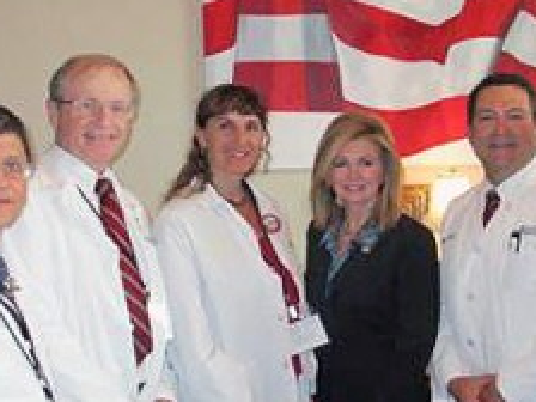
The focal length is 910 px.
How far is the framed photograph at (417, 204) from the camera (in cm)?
370.9
